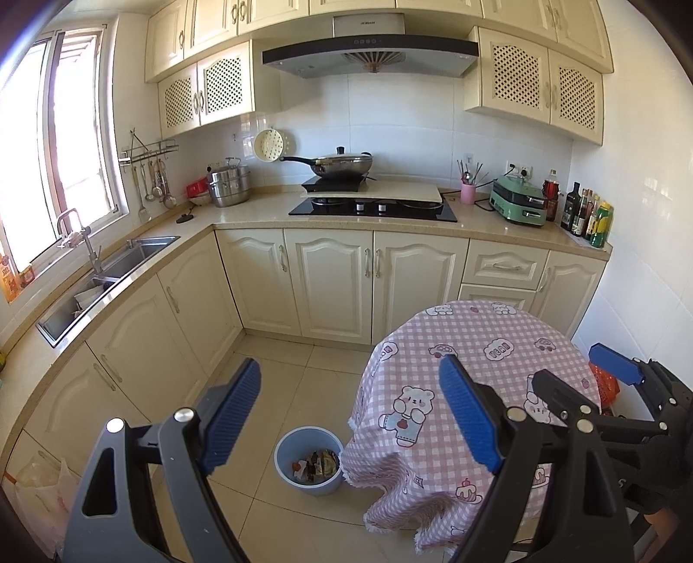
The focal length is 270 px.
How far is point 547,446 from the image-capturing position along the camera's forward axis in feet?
0.21

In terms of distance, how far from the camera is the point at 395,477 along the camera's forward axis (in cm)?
51.5

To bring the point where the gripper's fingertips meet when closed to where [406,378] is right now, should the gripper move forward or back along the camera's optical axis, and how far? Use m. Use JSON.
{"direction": "forward", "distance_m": 0.393}

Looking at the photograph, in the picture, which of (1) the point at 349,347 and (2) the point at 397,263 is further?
(1) the point at 349,347

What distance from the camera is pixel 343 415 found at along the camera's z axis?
117.1 centimetres

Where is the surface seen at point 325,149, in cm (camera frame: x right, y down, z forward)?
(-13.8, -83.8, 143.7)

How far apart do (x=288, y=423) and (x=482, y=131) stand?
1.86 meters

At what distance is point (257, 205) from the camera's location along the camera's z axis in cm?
139.6

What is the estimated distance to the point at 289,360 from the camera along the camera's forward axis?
1.48 m

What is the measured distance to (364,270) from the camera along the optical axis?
119.6 centimetres

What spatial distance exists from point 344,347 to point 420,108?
1.45 m

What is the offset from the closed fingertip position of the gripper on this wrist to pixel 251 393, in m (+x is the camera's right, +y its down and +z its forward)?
(-0.046, 0.014, -0.017)

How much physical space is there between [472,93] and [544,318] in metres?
1.20

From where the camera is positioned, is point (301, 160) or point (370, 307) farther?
point (370, 307)

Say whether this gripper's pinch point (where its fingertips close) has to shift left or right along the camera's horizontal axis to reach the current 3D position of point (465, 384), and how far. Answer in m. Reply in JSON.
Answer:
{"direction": "right", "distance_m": 0.047}

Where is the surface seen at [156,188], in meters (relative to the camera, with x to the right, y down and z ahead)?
(-1.212, -0.636, 1.267)

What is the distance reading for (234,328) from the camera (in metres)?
1.49

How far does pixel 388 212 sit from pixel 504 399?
92.1 centimetres

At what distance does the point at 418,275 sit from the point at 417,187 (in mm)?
468

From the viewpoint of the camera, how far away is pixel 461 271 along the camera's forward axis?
43.21 inches

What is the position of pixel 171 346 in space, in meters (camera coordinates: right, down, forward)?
(-0.784, 0.253, 0.971)

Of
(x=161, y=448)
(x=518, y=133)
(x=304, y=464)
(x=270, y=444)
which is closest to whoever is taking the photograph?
(x=161, y=448)

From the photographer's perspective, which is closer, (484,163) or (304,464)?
(304,464)

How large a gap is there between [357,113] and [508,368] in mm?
1451

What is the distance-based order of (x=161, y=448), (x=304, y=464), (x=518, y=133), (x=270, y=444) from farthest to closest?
(x=518, y=133)
(x=270, y=444)
(x=304, y=464)
(x=161, y=448)

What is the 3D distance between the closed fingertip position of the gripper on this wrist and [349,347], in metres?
1.43

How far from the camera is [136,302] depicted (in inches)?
30.01
